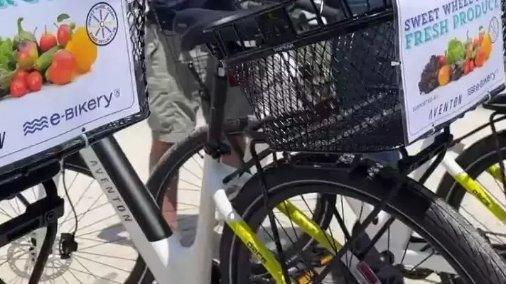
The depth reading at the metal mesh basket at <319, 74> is two hundred forty-four centimetres.
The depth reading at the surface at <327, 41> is two hundred thirty-nine centimetres.
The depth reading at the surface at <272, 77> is two hundred fifty centimetres.
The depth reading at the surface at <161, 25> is three hundred seventy-five centimetres.
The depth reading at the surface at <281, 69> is two hundred forty-eight centimetres.
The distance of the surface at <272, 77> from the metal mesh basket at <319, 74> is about twelve centimetres.
